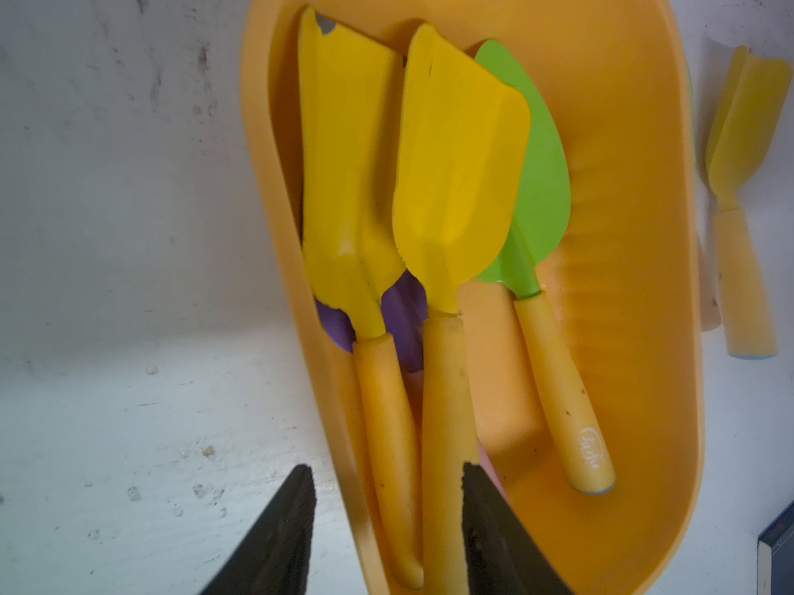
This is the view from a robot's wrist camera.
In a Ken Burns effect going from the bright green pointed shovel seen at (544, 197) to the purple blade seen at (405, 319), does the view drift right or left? Left.
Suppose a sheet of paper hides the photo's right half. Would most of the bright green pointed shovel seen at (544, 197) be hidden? Yes.
